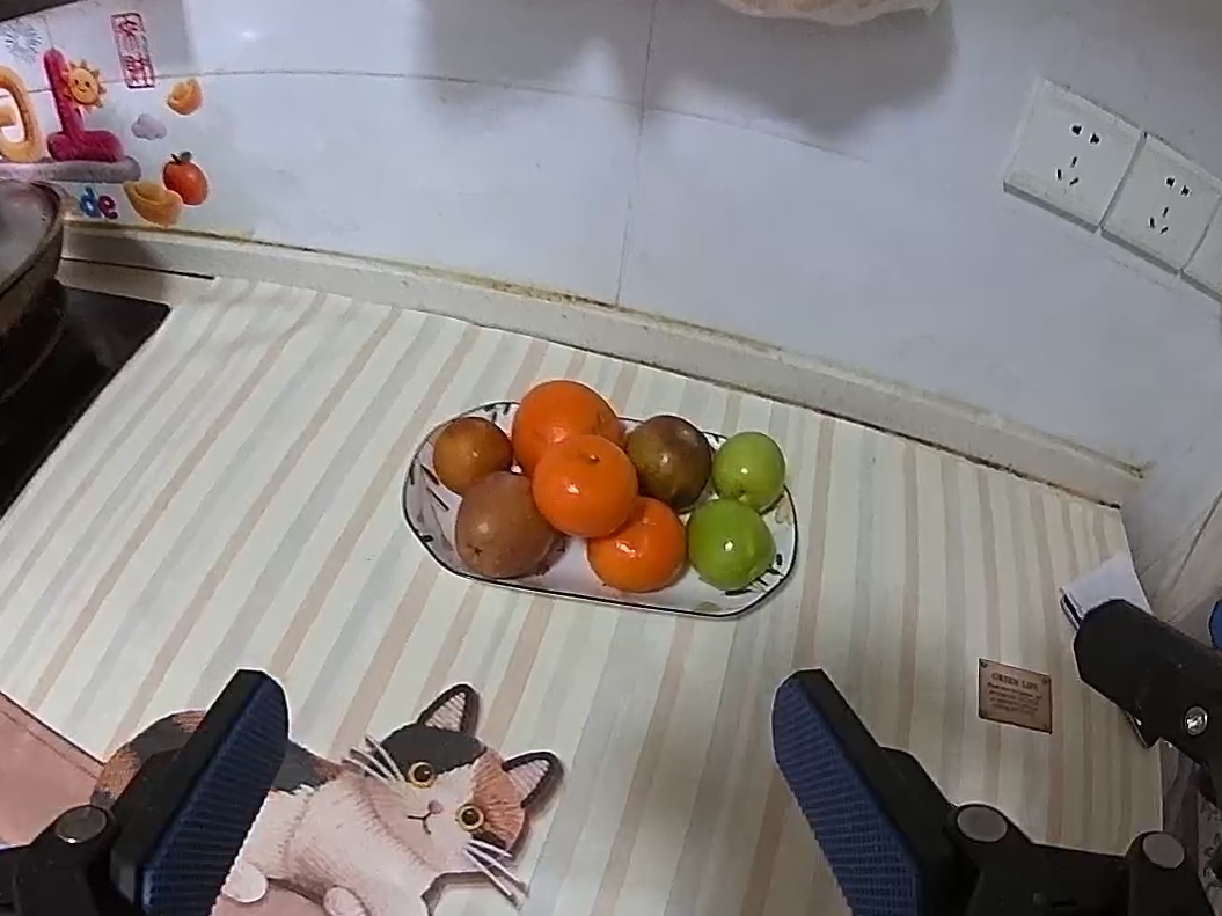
Does the round orange at (582, 476) measure wider than 4.2 inches across?
No
Out of the round orange at (582, 476) and the small red tomato, which is closer in? Answer in a sentence.
I'd say the round orange.
